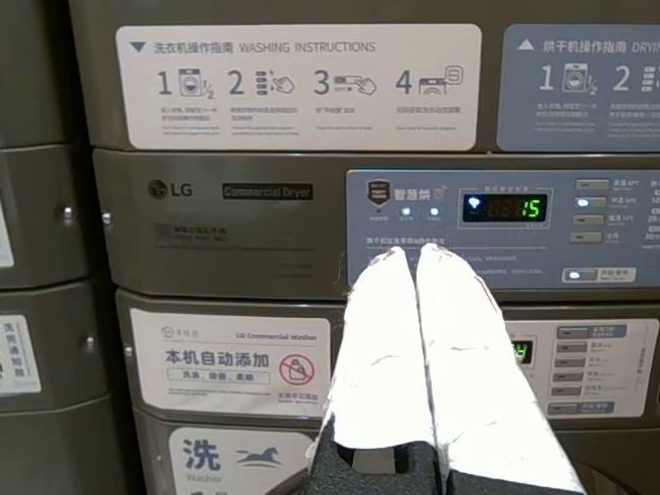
1. How far would I have to move to get from the lit panel at pixel (507,207) to pixel (647,402) in a straight line?
A. 246 mm
B. 429 mm
C. 746 mm
D. 141 mm
A.
2. how far apart pixel (300,269) and pixel (642,260)
A. 564 mm
B. 1077 mm
C. 296 mm
C.
3. Compare pixel (101,463) with pixel (303,67): which one is closer to the camera?
A. pixel (303,67)
B. pixel (101,463)
A.
4. what depth is the lit panel at pixel (507,207) at
A. 302 mm
B. 94 mm
C. 169 mm
D. 542 mm
D.
5. If I'm looking through this camera, how far away is pixel (647,402)?
A. 310 mm
B. 602 mm
B.
